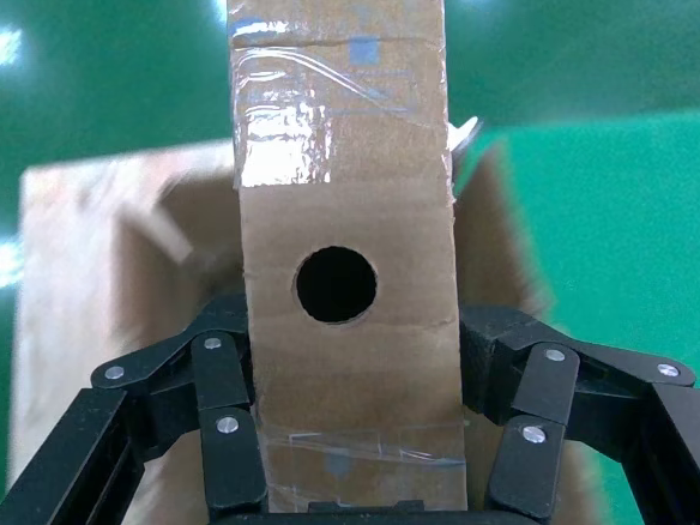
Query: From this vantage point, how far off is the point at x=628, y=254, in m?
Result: Maybe 0.597 m.
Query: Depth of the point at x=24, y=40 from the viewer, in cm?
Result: Approximately 60.5 cm.
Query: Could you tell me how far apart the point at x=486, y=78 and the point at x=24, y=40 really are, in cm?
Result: Best guess: 56.0 cm.
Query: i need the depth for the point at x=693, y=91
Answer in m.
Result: I'd estimate 0.639 m.
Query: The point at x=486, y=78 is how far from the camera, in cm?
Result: The camera is 62.4 cm from the point at x=486, y=78.
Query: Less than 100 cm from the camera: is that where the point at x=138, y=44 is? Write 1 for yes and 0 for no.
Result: 1
